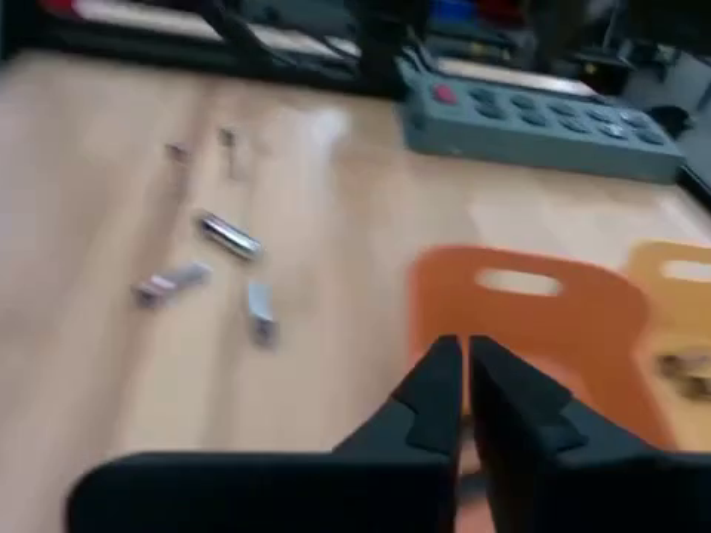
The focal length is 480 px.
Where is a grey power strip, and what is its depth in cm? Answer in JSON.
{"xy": [471, 119], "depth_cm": 48.9}
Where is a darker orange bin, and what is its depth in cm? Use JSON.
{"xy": [573, 327], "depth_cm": 28.9}
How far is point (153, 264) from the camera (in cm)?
30.6
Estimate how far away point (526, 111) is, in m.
0.530
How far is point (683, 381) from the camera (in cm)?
32.6
